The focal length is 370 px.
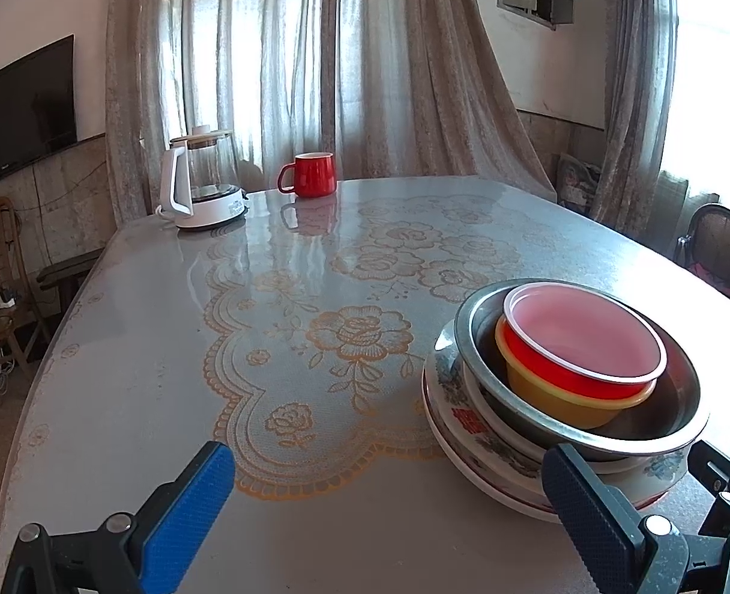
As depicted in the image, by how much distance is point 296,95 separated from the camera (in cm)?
164.4

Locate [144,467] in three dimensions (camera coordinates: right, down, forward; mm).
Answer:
(-148, 107, 193)

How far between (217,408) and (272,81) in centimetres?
176.2

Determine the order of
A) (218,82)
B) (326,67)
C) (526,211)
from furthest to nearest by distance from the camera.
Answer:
(326,67) → (218,82) → (526,211)

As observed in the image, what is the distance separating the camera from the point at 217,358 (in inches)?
11.59

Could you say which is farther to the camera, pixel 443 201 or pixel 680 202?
pixel 680 202

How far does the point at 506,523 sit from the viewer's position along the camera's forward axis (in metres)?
0.163

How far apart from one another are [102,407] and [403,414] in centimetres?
24.3

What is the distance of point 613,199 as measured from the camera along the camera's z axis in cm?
207.1

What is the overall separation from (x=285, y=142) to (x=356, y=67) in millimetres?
542

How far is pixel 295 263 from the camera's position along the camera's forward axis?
1.505 feet

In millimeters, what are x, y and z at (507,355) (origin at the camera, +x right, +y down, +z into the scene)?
(79, 31, 193)

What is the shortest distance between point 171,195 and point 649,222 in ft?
8.728

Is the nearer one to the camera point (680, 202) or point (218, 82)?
point (218, 82)

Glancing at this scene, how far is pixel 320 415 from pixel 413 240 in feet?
1.126

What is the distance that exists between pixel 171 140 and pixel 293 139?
1.358 meters

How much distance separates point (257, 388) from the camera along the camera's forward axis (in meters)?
0.263

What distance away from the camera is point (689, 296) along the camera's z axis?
1.341 ft

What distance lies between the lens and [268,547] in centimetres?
15.5

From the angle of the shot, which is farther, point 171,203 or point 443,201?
point 443,201

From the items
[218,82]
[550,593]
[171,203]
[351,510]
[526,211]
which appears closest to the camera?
[550,593]

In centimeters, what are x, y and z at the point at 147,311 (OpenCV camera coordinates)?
(-24.4, 1.0, 36.3)

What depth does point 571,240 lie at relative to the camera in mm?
566
